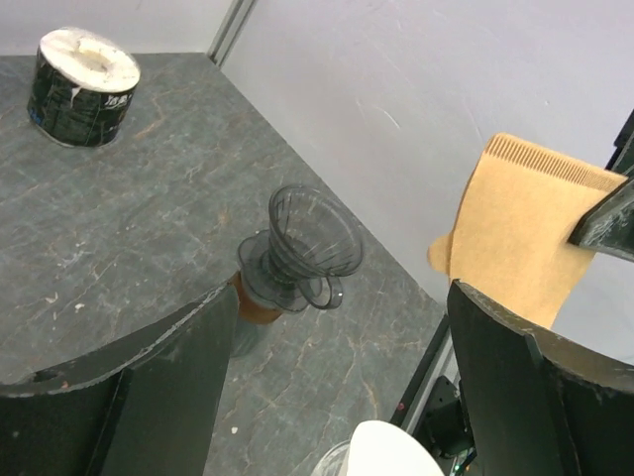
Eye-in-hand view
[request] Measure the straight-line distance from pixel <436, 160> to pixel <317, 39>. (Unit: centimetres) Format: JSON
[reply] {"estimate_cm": 31.6}
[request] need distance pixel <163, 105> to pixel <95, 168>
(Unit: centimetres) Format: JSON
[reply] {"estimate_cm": 19.5}
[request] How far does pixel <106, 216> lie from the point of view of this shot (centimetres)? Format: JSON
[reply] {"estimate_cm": 52.7}
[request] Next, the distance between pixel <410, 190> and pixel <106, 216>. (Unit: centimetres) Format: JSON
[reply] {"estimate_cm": 51.9}
